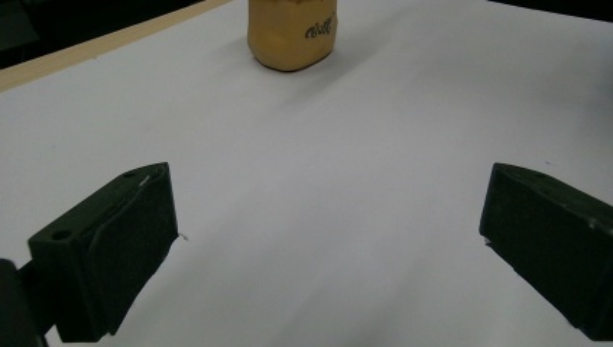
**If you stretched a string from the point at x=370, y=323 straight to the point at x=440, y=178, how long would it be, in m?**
0.101 meters

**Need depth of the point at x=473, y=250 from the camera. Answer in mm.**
160 millimeters

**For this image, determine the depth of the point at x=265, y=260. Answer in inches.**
6.2 inches

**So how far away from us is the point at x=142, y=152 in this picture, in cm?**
21.3 centimeters

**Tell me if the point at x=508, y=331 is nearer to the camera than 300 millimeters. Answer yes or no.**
Yes

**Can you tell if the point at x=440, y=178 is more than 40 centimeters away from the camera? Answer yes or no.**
No

